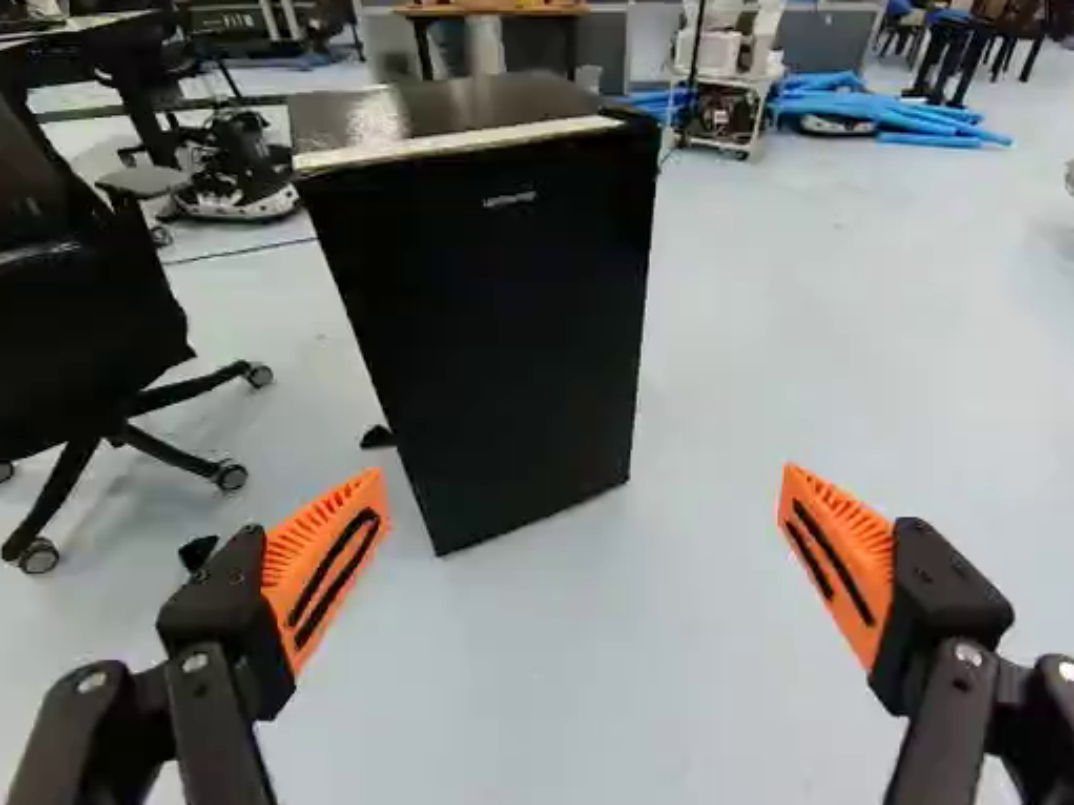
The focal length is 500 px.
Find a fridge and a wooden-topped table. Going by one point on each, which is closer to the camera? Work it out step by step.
Fridge: at (490, 295), depth: about 70.1 cm
Wooden-topped table: at (524, 11), depth: about 253.0 cm
Depths: 70.1 < 253.0
Closer: fridge
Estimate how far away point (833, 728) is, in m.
0.806
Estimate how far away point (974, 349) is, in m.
1.562
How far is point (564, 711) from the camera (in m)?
0.822
